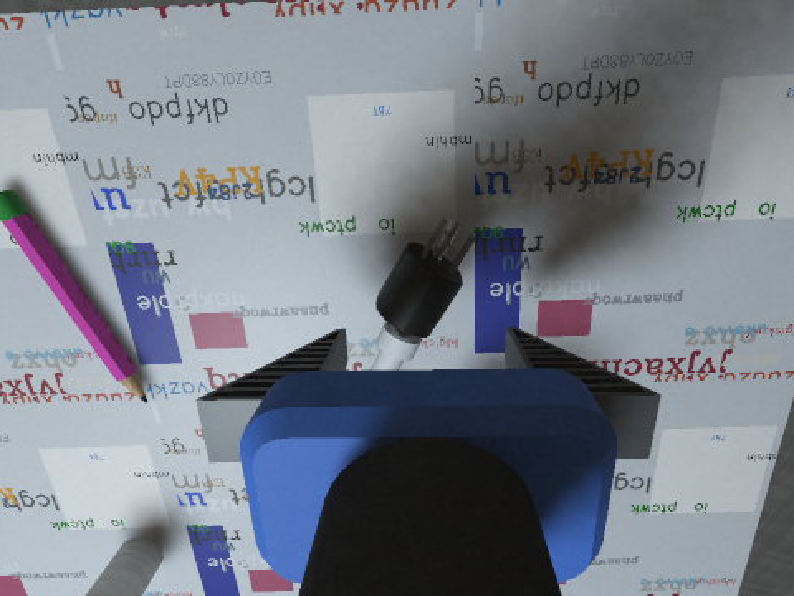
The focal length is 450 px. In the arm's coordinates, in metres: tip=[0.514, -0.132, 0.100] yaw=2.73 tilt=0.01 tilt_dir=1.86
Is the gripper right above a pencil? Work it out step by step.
Pencil: pixel (65, 288)
Where the gripper would land: (425, 312)
Gap right in the picture: about -0.157 m
Gap up in the picture: about 0.017 m
Picture right, in the arm's axes = (cos(yaw), sin(yaw)) = (cos(2.73), sin(2.73)) = (-0.916, 0.400)
Picture up, in the arm's axes = (-sin(yaw), cos(yaw)) = (-0.400, -0.916)
Move = gap right * picture right + gap up * picture up = -0.157 * (-0.916, 0.400) + 0.017 * (-0.400, -0.916) = (0.137, -0.078) m
Target = tip + move = (0.514, -0.132) + (0.137, -0.078) = (0.651, -0.210) m
Length of the move = sqrt(0.137^2 + (-0.078)^2) = 0.158 m
Lined up (within 0.02 m)? 0.158 >= 0.02, so no
